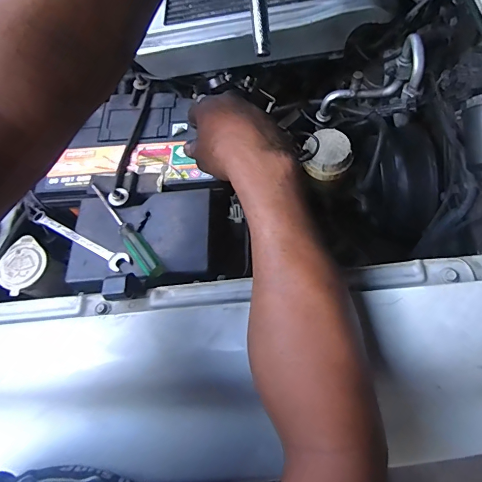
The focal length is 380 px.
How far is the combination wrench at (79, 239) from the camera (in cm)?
46.5
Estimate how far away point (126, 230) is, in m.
0.45
